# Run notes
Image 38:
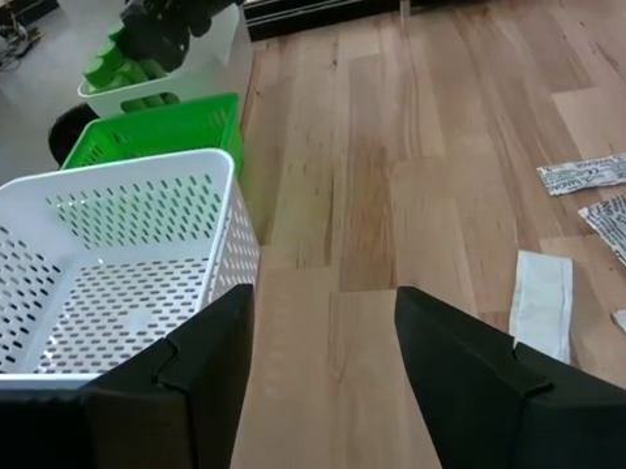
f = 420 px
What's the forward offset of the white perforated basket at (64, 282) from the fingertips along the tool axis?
21.3 centimetres
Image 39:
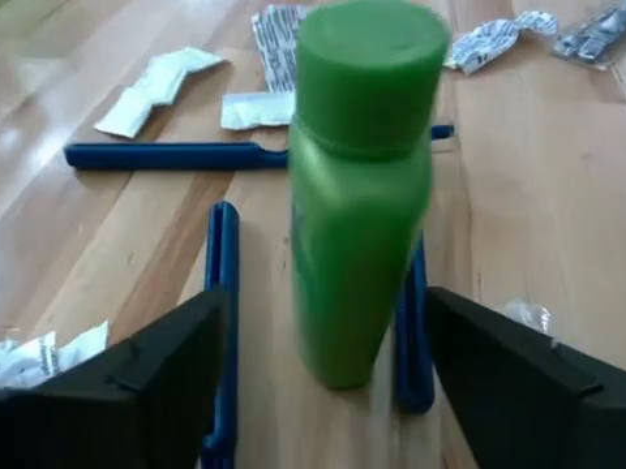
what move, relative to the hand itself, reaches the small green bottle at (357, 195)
0.0 centimetres right / 4.0 centimetres up / 3.5 centimetres back
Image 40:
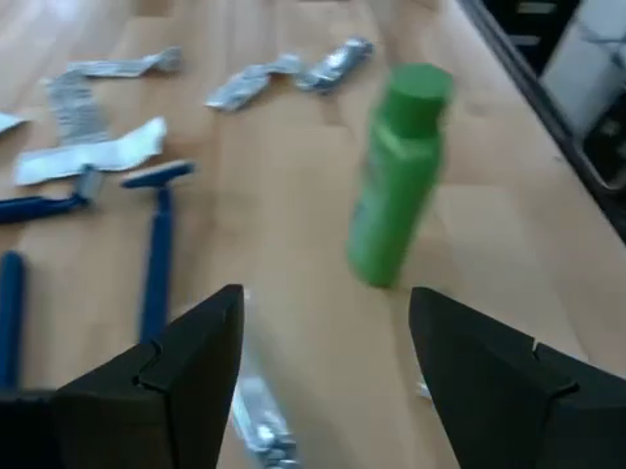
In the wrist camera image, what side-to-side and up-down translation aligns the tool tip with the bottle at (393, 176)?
2.8 centimetres right / 2.4 centimetres up
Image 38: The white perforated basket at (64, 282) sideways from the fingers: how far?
19.4 centimetres left
